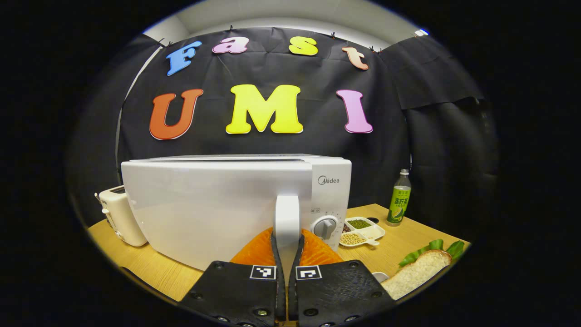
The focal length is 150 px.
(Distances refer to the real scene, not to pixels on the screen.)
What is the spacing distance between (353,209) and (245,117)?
0.636 metres

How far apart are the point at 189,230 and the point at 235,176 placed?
107 millimetres

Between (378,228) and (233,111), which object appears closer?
(378,228)

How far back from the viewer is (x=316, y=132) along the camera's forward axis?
61.2 centimetres

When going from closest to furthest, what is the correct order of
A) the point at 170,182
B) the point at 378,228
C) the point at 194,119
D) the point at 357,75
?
the point at 170,182
the point at 378,228
the point at 194,119
the point at 357,75

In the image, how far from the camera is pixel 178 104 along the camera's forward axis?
50.4cm

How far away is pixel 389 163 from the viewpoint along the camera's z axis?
639 mm

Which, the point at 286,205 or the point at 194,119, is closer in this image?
the point at 286,205

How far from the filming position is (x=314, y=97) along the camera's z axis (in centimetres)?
61.8

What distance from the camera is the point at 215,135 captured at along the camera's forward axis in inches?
22.13

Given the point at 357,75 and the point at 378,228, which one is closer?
the point at 378,228

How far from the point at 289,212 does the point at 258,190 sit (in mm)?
39

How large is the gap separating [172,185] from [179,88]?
76.4 cm

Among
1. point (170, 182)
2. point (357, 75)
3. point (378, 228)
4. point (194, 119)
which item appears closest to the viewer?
point (170, 182)

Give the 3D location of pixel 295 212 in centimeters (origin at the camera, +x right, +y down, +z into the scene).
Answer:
(0.6, 4.6, 12.0)

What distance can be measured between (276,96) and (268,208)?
619 millimetres

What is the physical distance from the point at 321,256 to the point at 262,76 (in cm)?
77.8

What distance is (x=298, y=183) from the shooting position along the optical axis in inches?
5.59

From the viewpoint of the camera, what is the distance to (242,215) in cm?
13.8

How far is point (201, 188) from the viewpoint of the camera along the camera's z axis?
0.427ft

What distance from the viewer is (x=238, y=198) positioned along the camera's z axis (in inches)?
5.36

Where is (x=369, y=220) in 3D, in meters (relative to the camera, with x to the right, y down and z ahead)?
(0.251, 0.190, 0.372)

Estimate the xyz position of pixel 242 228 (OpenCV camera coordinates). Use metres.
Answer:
(-0.050, 0.077, 0.139)
